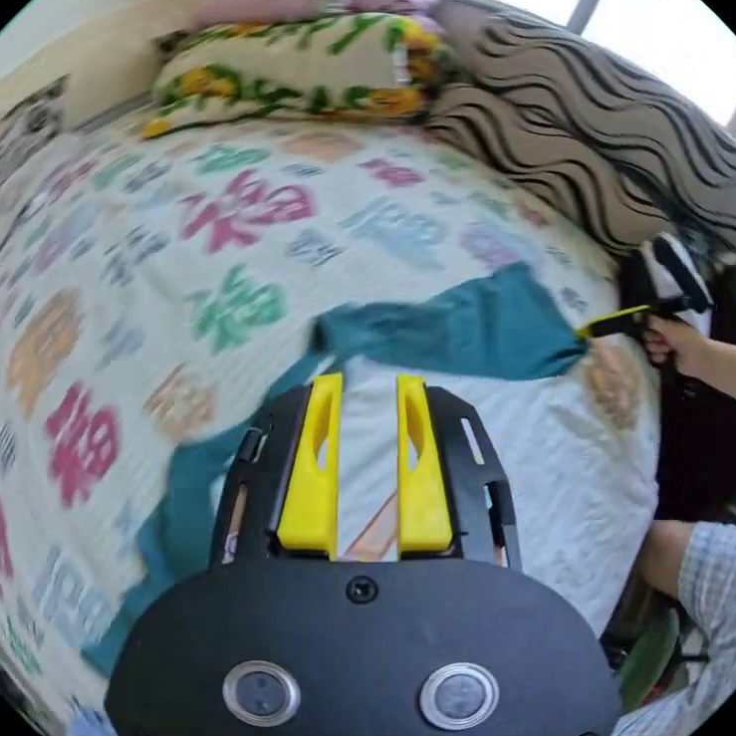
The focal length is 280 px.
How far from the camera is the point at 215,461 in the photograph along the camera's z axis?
0.662 feet

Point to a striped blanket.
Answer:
[605,131]

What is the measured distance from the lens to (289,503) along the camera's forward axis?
0.223 feet

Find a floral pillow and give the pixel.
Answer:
[285, 72]

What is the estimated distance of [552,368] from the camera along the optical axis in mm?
318

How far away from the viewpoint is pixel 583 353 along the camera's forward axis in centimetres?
34.1

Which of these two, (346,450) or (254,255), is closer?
(346,450)

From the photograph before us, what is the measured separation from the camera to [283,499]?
0.225 feet

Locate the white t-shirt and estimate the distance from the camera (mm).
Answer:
(545, 451), 271 mm

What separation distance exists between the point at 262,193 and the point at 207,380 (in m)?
0.308

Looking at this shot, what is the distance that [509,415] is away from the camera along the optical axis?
27.8 cm

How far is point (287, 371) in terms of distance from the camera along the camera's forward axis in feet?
0.798

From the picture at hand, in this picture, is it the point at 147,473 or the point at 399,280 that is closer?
the point at 147,473

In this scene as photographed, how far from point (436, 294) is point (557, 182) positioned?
23.08 inches

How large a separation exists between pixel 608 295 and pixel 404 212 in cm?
46.7

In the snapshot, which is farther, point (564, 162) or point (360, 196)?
point (564, 162)

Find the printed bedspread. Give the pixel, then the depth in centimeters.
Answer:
(185, 280), 28.0 centimeters

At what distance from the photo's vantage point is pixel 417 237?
0.377 metres

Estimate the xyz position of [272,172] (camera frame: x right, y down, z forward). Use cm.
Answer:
(-16.5, -33.6, 39.9)

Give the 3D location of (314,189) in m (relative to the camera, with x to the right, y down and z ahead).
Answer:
(-0.086, -0.283, 0.390)

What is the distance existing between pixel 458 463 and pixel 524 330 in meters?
0.317
